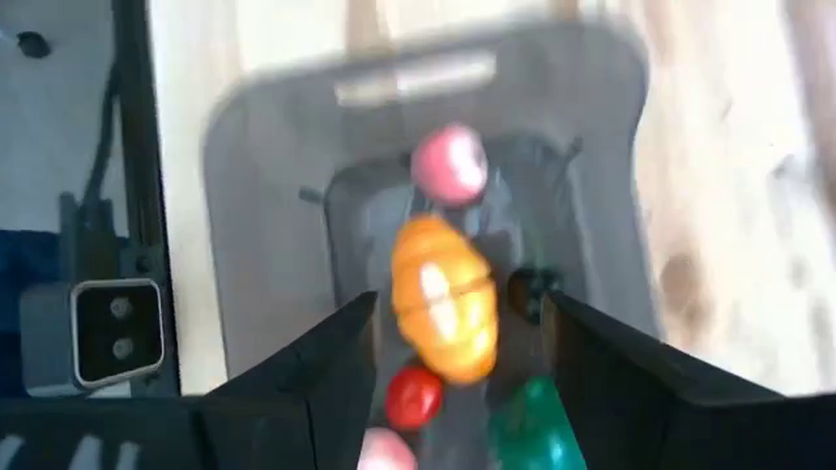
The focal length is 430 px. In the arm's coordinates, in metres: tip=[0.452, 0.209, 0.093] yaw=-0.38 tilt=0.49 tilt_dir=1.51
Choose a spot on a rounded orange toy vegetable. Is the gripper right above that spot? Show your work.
Rounded orange toy vegetable: pixel (442, 285)
Spot straight below the gripper: (478, 296)
Error right in the image: about -0.014 m
Error up in the image: about 0.005 m
Image right, in the arm's axes = (cos(yaw), sin(yaw)) = (cos(-0.38), sin(-0.38)) = (0.929, -0.371)
Image up, in the arm's axes = (-sin(yaw), cos(yaw)) = (0.371, 0.929)
Move = error right * image right + error up * image up = -0.014 * (0.929, -0.371) + 0.005 * (0.371, 0.929) = (-0.011, 0.010) m
New position = tip + move = (0.452, 0.209) + (-0.011, 0.010) = (0.441, 0.219) m
Distance to move = sqrt((-0.011)^2 + 0.010^2) = 0.015 m
Lined up (within 0.02 m)? 0.015 < 0.02, so yes
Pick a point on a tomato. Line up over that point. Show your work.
Tomato: pixel (416, 387)
Spot straight below the gripper: (478, 296)
Error right in the image: about -0.027 m
Error up in the image: about -0.038 m
Image right, in the arm's axes = (cos(yaw), sin(yaw)) = (cos(-0.38), sin(-0.38)) = (0.929, -0.371)
Image up, in the arm's axes = (-sin(yaw), cos(yaw)) = (0.371, 0.929)
Move = error right * image right + error up * image up = -0.027 * (0.929, -0.371) + (-0.038) * (0.371, 0.929) = (-0.039, -0.025) m
New position = tip + move = (0.452, 0.209) + (-0.039, -0.025) = (0.413, 0.184) m
Distance to move = sqrt((-0.039)^2 + (-0.025)^2) = 0.046 m
Lined up before moving (within 0.02 m)? 0.046 >= 0.02, so no
